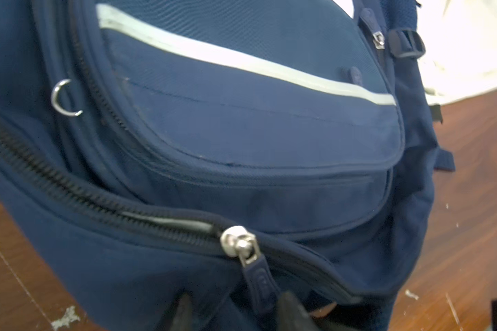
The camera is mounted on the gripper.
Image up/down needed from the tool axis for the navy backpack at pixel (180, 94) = Up
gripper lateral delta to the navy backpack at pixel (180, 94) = Left by 2.1 cm
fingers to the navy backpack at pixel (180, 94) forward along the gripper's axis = 3.6 cm
